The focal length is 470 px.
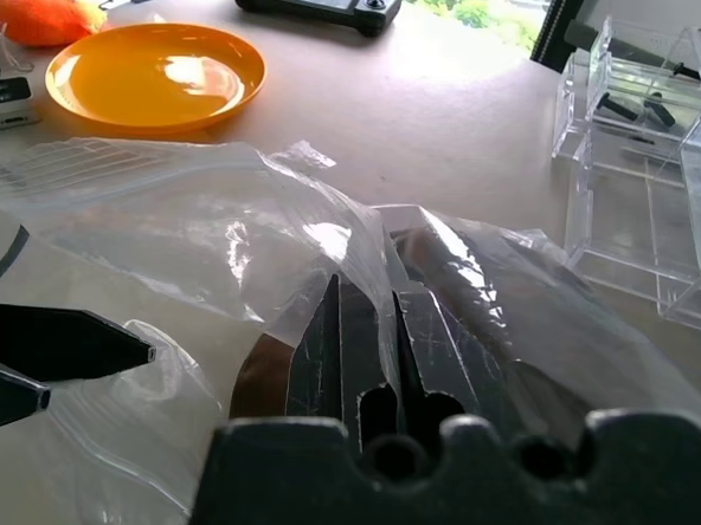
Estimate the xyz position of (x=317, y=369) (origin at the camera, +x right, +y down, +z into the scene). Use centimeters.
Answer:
(-0.5, 1.6, 7.1)

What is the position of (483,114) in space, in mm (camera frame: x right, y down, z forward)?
(128, -143, 450)

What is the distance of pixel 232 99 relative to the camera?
17.24 inches

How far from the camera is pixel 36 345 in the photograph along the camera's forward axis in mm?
148

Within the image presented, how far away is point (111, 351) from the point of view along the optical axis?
0.153 meters

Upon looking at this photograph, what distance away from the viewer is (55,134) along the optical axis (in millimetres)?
385

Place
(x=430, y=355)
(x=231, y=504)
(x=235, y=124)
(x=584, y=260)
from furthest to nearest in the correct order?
(x=235, y=124), (x=584, y=260), (x=430, y=355), (x=231, y=504)

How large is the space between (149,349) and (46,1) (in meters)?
0.474

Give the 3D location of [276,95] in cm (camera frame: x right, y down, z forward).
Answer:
(-7.2, -16.3, 45.5)

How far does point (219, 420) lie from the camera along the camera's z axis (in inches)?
7.73

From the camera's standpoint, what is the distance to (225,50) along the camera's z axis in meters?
0.486

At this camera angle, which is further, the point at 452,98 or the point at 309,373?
the point at 452,98

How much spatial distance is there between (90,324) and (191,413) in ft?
0.226

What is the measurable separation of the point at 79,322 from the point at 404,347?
0.121 m

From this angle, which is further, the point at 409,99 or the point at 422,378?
the point at 409,99

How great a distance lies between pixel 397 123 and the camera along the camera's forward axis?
1.403ft

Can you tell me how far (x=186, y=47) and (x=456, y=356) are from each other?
522mm

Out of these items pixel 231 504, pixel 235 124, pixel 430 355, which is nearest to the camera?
pixel 231 504

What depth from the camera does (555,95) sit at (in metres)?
0.482

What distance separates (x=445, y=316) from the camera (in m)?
0.080

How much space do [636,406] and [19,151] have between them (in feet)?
1.465

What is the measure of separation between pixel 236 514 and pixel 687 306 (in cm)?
30.2
